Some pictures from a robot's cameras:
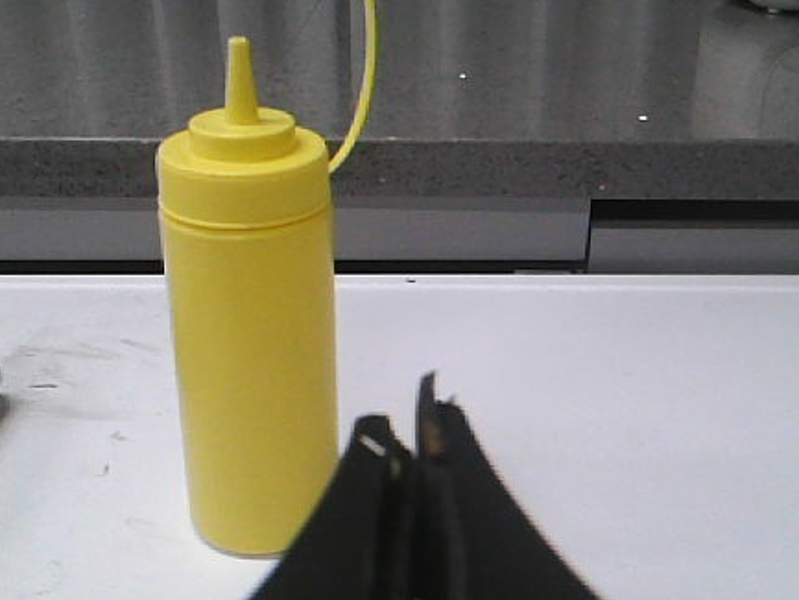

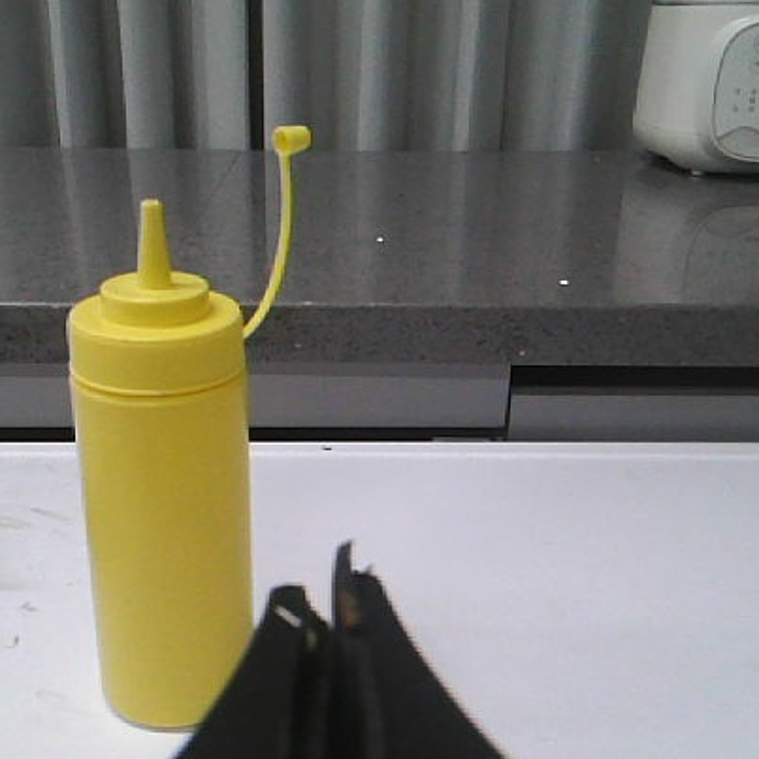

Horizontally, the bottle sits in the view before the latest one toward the left.
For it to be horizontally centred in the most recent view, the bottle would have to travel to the right.
